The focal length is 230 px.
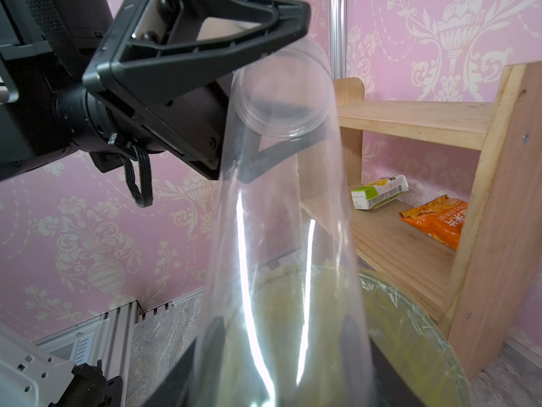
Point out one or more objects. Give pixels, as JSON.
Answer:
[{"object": "tall slim clear jar", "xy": [281, 229]}]

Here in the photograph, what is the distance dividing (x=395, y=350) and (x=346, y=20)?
2.456ft

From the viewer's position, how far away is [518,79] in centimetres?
16.4

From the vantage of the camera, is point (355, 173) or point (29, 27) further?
point (355, 173)

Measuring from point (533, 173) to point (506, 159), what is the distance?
6.9 centimetres

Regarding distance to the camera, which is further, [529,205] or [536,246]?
[536,246]

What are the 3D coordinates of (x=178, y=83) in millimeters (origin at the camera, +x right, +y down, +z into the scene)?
(-40, -49, 100)

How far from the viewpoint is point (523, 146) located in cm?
19.5

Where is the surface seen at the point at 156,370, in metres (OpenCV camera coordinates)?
(-0.246, 0.334, 0.506)

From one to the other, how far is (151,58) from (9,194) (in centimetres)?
65.2

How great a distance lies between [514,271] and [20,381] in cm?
66.1

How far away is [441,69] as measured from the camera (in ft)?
1.477

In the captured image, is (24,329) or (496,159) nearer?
(496,159)

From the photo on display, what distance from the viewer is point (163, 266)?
2.270 ft

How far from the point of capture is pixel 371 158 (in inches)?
27.01

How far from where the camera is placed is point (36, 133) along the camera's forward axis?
6.50 inches

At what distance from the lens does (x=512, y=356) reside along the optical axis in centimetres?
42.5

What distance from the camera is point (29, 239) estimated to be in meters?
0.544
